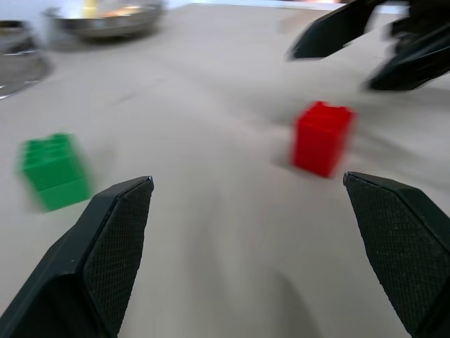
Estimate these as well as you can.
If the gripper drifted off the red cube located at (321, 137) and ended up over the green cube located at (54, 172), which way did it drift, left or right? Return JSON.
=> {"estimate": "left"}
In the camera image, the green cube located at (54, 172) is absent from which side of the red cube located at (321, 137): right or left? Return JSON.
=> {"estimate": "right"}
